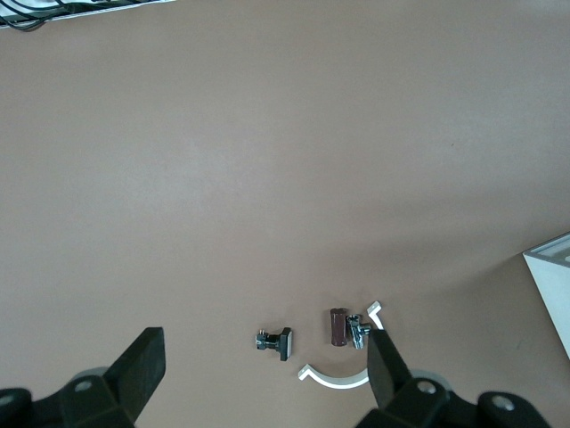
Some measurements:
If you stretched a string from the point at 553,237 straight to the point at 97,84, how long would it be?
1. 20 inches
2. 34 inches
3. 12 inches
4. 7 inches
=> 2.
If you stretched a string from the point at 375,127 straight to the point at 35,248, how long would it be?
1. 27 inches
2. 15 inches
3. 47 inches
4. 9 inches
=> 1.
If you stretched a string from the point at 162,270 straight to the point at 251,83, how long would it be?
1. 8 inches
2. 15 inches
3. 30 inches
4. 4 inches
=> 2.
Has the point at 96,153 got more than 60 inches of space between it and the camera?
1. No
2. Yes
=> 1.
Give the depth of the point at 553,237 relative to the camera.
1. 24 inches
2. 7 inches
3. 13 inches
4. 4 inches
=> 1.
